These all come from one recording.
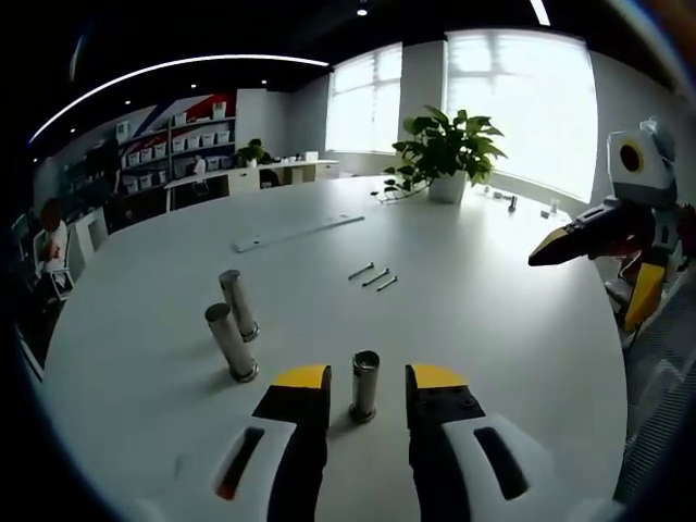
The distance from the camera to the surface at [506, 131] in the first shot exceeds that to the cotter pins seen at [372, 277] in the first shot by 1.42 metres.
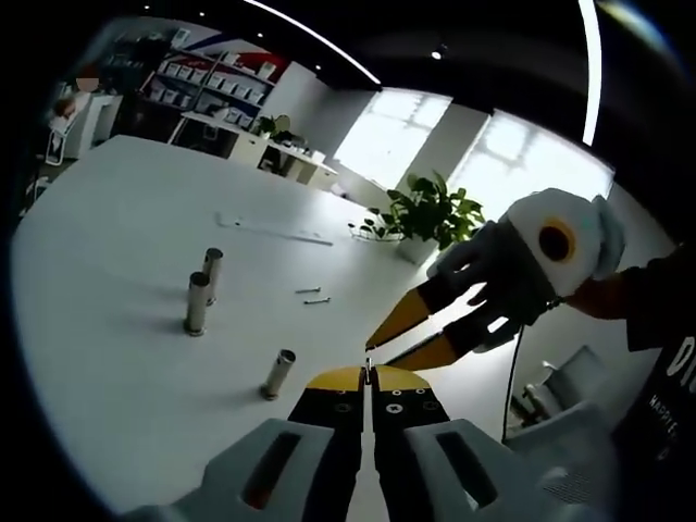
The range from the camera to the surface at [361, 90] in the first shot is 2.95 metres.
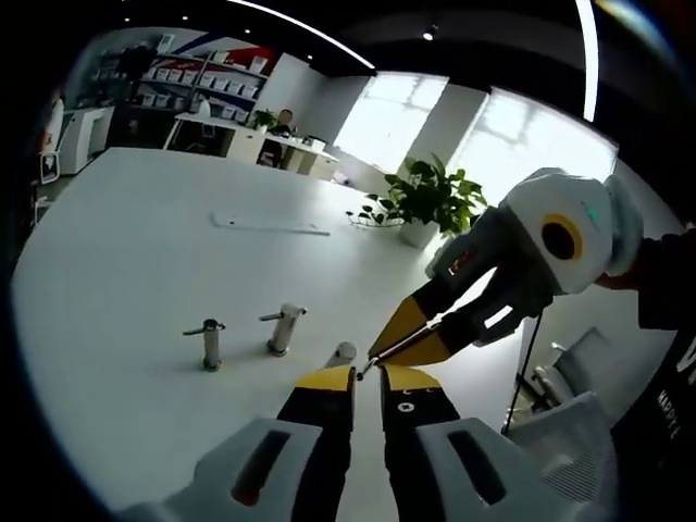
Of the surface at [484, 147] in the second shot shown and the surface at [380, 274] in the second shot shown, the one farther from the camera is the surface at [484, 147] in the second shot shown.
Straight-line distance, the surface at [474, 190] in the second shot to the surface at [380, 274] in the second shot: 2.37 metres.
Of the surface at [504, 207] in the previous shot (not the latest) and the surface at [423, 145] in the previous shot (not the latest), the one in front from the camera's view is the surface at [504, 207] in the previous shot (not the latest).
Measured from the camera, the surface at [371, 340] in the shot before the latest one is 0.14 metres away.
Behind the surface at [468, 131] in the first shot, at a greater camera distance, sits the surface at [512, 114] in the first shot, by 0.95 metres.
